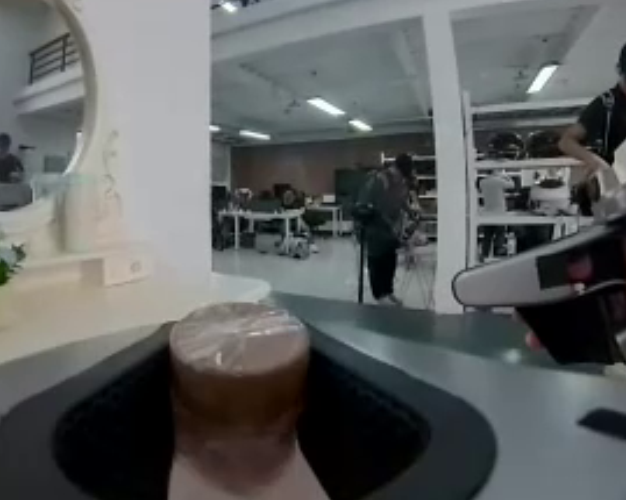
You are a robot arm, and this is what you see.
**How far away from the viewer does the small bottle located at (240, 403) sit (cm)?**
9.0 centimetres.

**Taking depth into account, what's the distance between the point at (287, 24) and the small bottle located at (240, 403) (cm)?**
342.8 centimetres.

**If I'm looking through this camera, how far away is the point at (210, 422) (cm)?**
9.3 centimetres.

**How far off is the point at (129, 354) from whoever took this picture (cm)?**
8.5 centimetres.

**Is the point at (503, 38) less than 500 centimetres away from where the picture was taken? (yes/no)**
Yes.

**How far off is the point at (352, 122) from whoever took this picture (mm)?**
4923 millimetres.

